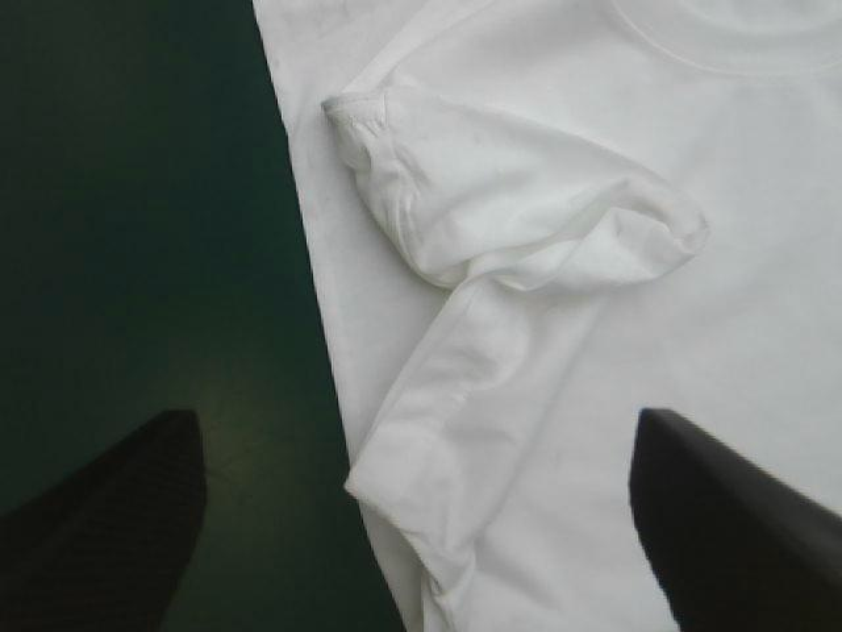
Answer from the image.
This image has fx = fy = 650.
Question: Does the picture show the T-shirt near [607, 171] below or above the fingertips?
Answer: In the picture, the T-shirt near [607, 171] is above the fingertips.

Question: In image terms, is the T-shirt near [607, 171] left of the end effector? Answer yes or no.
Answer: no

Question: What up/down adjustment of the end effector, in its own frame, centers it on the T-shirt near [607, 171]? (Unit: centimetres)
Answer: Move 2cm up.

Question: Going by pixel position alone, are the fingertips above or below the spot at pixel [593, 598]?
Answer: The fingertips appear above the spot at pixel [593, 598] in the photo.

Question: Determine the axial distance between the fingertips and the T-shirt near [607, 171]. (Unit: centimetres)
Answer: It's 16cm.

